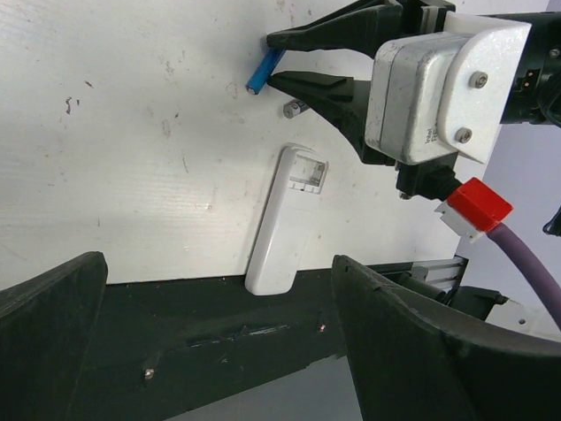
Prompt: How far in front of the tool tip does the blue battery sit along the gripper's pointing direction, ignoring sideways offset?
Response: around 18.7 cm

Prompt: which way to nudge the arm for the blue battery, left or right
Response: right

